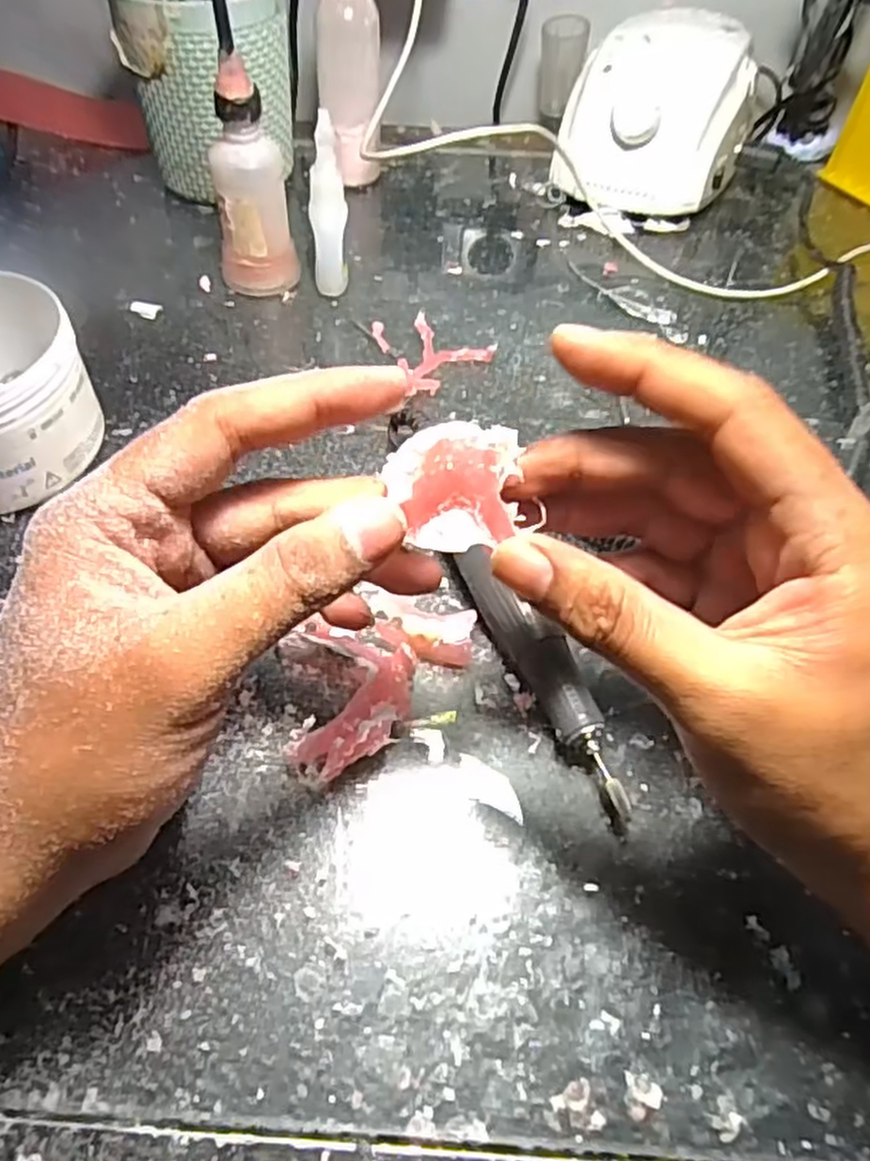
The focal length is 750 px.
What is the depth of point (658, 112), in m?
0.432
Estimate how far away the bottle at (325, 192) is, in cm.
39.3
